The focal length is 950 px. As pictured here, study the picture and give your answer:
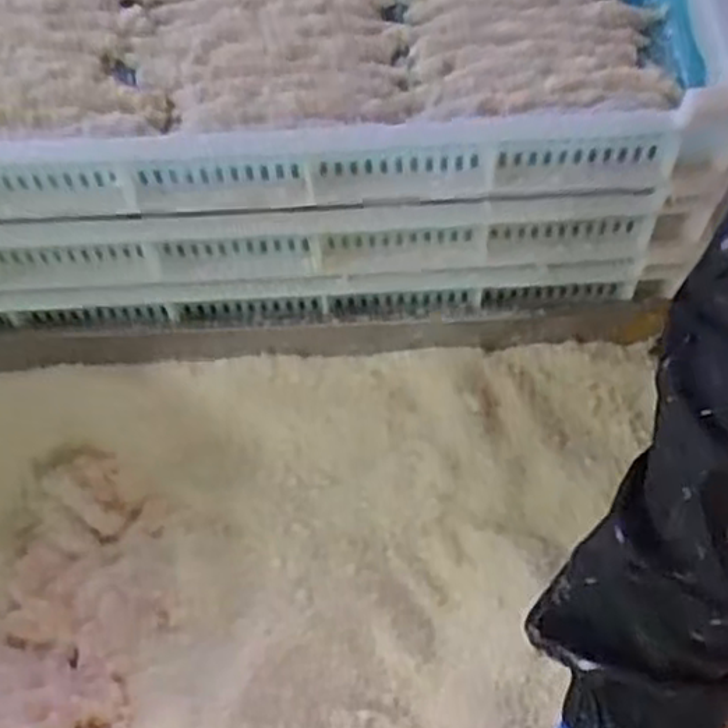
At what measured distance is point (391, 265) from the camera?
600 mm

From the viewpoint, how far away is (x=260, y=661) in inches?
20.85

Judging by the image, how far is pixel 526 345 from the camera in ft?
2.105

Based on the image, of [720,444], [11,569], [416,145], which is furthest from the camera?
[11,569]

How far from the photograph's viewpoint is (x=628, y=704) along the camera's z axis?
398mm

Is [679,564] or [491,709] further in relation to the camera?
[491,709]

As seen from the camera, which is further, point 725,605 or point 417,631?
point 417,631

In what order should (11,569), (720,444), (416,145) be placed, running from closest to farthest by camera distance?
1. (720,444)
2. (416,145)
3. (11,569)

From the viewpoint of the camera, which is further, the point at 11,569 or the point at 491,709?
the point at 11,569

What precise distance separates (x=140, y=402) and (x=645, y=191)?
1.144ft

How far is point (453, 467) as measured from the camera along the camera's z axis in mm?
605

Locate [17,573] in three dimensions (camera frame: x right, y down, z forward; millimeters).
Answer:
(-211, 130, 577)

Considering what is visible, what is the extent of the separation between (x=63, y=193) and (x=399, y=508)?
27.0 cm

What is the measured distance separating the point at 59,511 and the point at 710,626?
1.299ft

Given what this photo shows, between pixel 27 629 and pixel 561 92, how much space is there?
44.5 cm

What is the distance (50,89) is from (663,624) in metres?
0.446

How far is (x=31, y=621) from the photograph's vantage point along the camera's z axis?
0.564 metres

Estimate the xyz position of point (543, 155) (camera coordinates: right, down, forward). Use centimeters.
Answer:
(10.0, -11.3, 53.2)

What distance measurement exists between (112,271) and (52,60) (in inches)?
4.86

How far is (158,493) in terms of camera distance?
2.027 feet

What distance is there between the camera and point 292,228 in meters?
0.556

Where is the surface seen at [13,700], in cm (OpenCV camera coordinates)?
(-19.4, 18.7, 51.5)

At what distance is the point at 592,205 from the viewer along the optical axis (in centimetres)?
55.4
